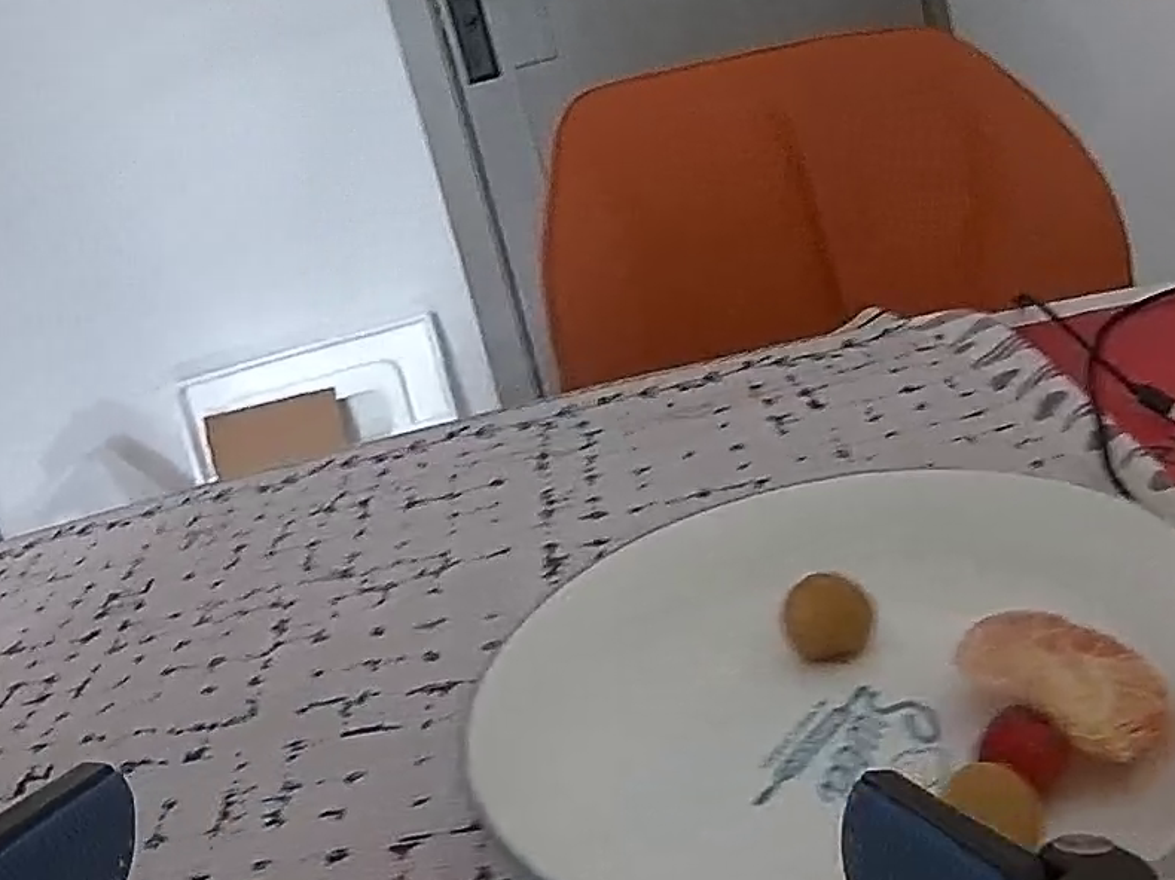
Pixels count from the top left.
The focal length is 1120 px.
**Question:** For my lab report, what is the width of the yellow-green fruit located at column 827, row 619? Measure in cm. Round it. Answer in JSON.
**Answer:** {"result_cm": 3}

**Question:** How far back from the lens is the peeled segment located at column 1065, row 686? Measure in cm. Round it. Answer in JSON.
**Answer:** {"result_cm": 24}

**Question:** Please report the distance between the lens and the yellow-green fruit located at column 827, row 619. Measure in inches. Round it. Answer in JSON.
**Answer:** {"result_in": 12}

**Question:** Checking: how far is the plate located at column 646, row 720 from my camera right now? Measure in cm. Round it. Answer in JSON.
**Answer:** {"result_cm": 31}

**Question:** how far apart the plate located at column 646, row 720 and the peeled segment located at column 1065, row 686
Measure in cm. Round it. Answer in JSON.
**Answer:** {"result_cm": 12}

